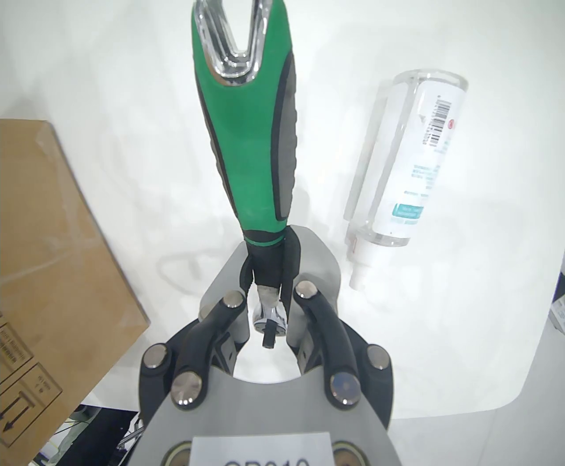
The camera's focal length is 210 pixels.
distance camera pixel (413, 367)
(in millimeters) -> Estimated at 217 mm.
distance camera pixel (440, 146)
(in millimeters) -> Estimated at 104 mm.
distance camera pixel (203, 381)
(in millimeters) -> Estimated at 62 mm.
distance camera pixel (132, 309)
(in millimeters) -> Estimated at 253 mm.
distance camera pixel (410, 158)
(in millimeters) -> Estimated at 108 mm.
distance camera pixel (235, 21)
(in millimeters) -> Estimated at 127 mm.
